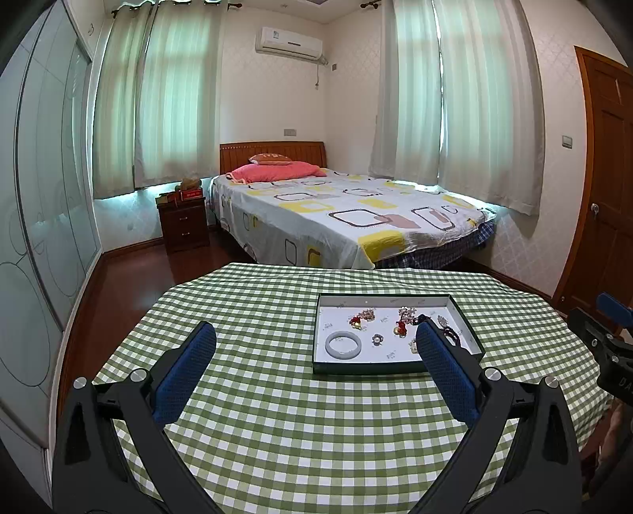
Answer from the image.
Query: Which of the bed at pixel (348, 221) and the nightstand at pixel (183, 225) is the camera farther from?
Result: nightstand
Query: Which of the green checked tablecloth at pixel (277, 415) and the dark-rimmed tray at pixel (367, 369) is the camera farther from?
Result: dark-rimmed tray
Query: Which of the point at (389, 261) and the point at (412, 154) is the camera farther from?
Result: point at (412, 154)
